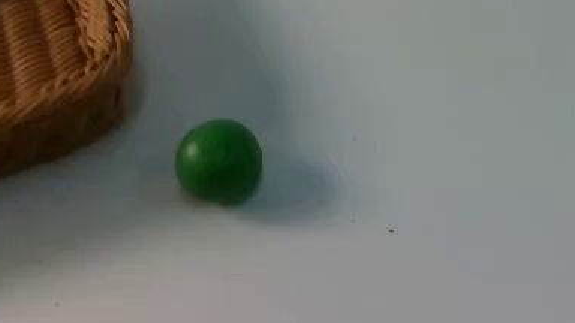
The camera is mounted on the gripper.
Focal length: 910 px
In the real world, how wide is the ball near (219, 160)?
About 4.4 cm
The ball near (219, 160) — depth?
About 45.7 cm
